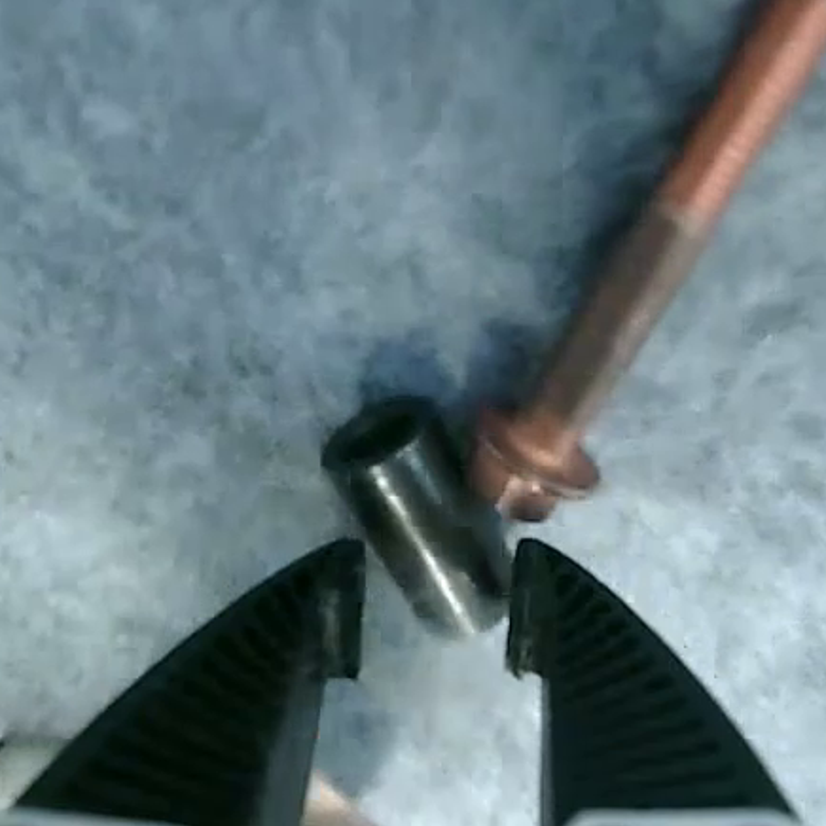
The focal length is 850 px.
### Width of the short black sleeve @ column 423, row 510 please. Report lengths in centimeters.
about 1.7 cm

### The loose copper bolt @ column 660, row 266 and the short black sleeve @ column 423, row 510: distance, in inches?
about 1.8 in

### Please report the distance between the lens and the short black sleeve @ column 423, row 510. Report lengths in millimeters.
about 117 mm

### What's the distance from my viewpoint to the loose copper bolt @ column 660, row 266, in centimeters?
about 11.1 cm

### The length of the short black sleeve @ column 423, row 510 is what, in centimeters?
about 3.8 cm

